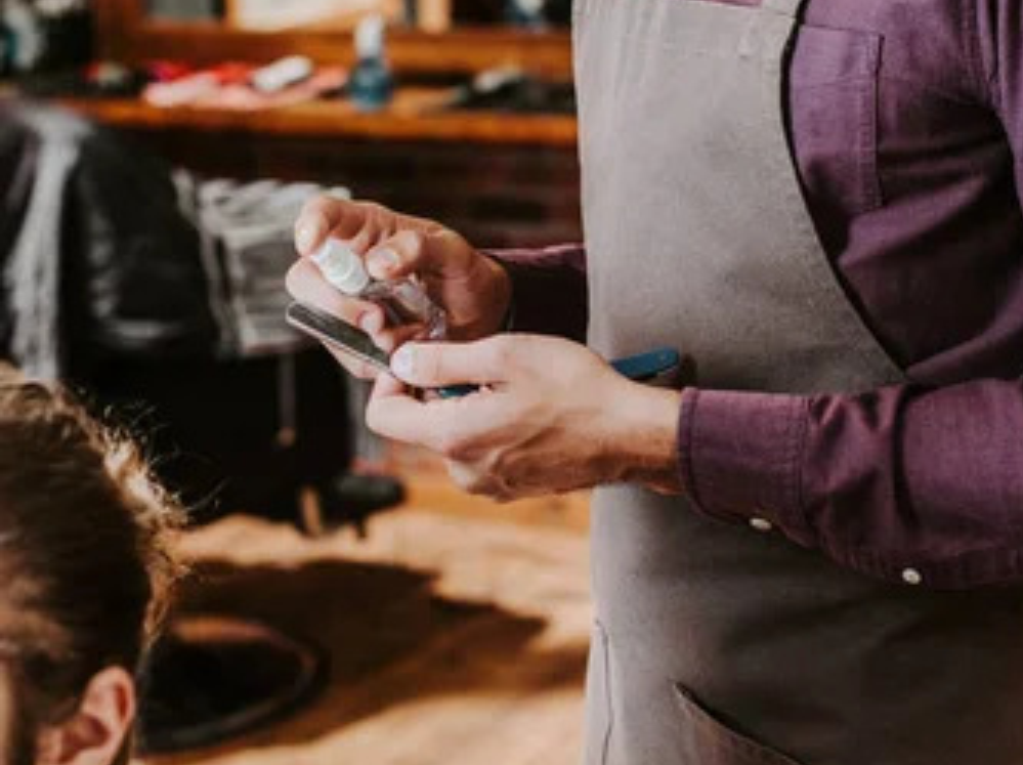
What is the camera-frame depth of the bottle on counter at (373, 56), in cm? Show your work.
Opposite edges: (370, 14), (370, 108)
Physical span across the view ≈ 19.7 cm
Span in pixels = 108 - 14 = 94 px
Focal length ≈ 2140 px
Distance from the camera = focal length × physical span / span in pixels = 2140 × 19.7 / 94 = 448.5 cm
